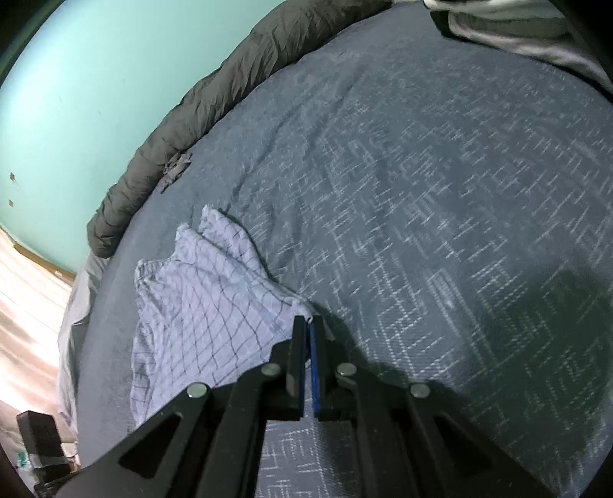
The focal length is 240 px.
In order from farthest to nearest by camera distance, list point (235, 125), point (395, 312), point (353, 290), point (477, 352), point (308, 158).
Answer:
point (235, 125)
point (308, 158)
point (353, 290)
point (395, 312)
point (477, 352)

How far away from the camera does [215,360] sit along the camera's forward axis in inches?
6.04

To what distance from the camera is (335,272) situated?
0.136 metres

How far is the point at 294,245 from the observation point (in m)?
0.167

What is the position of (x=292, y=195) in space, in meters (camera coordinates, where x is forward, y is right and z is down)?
(0.198, -0.012, -0.058)

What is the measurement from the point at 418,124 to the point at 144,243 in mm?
626

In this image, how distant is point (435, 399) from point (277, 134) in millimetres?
334

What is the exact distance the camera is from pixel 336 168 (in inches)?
7.11

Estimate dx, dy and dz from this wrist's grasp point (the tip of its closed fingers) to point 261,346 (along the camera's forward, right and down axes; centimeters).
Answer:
(0.6, -2.9, 1.5)

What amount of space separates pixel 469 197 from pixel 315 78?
42.5cm

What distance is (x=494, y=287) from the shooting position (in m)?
0.074

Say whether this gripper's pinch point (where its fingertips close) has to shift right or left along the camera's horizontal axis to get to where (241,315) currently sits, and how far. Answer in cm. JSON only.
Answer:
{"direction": "left", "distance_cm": 4.6}

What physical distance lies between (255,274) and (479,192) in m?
0.154

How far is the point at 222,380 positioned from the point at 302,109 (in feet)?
1.141

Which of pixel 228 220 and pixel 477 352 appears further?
pixel 228 220

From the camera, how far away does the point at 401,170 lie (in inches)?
5.47

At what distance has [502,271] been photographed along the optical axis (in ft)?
0.242

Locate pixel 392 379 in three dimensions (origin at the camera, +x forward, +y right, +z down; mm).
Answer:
(87, 37, 50)

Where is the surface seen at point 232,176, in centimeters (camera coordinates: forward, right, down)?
(31.1, -10.7, -12.4)

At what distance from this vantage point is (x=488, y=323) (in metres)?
0.069

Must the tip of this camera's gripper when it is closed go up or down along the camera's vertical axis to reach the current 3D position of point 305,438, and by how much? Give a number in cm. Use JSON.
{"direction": "down", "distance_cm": 5.2}

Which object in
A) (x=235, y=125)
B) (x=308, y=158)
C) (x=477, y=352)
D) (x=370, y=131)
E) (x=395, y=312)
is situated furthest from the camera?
(x=235, y=125)

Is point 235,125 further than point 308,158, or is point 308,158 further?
point 235,125

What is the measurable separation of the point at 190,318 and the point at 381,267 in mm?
173

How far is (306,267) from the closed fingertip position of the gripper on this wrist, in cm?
4.0

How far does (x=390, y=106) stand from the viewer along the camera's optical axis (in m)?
0.179

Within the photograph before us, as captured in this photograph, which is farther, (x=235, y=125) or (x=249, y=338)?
(x=235, y=125)
